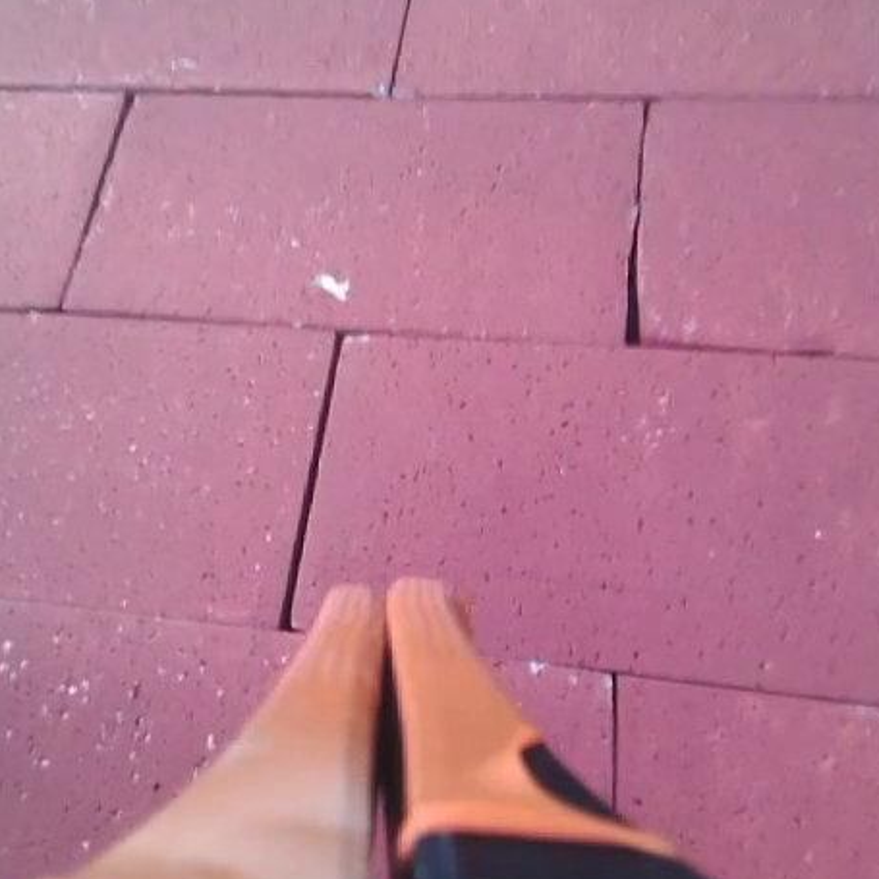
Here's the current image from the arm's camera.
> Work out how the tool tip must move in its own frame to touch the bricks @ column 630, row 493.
right by 3.4 in, down by 2.9 in, forward by 7.8 in
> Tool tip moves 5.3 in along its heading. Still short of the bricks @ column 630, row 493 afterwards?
yep
